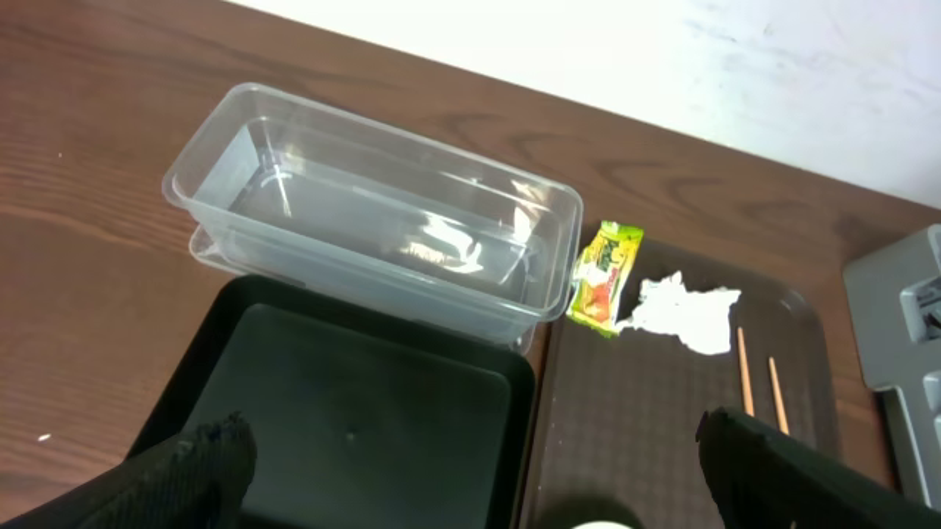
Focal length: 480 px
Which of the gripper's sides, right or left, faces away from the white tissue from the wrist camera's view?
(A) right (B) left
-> B
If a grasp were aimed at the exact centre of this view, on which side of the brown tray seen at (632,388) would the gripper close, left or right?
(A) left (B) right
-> A
